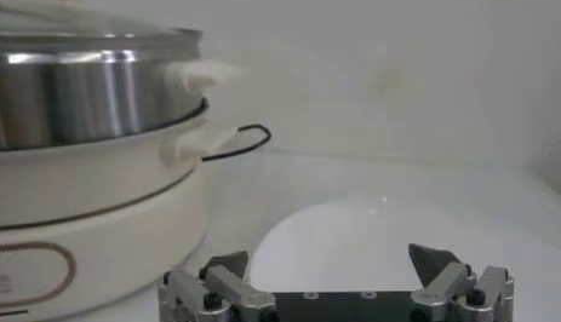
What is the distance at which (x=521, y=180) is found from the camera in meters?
0.63

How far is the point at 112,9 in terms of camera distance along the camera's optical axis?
724 millimetres

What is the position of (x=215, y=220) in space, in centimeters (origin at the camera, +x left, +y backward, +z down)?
(8.0, -50.5, 7.5)

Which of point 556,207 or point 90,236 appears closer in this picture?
point 90,236

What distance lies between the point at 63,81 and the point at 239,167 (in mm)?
410

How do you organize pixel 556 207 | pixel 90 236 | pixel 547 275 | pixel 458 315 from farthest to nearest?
pixel 556 207, pixel 547 275, pixel 90 236, pixel 458 315

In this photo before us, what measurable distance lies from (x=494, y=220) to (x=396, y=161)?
25.9 centimetres

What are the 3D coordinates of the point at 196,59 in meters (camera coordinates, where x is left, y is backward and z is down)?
(0.077, -0.381, -0.094)

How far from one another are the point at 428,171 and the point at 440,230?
0.752 feet

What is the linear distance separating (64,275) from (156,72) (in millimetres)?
174

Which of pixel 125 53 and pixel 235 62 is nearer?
pixel 125 53

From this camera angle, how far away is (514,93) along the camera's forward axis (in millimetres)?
645

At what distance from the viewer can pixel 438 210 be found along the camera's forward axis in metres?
0.48

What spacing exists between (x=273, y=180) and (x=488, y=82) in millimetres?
398

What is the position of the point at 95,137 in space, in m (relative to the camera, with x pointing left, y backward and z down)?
(0.133, -0.299, -0.017)

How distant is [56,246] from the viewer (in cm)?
31.0

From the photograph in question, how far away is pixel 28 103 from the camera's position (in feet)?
0.89

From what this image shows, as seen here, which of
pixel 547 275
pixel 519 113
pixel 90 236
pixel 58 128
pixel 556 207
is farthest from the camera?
pixel 519 113

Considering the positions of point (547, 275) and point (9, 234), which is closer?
point (9, 234)

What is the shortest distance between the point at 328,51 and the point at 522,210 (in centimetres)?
39.0

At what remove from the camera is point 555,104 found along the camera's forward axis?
639 mm

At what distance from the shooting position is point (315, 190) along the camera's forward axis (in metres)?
0.59

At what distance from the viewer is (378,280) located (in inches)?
15.00
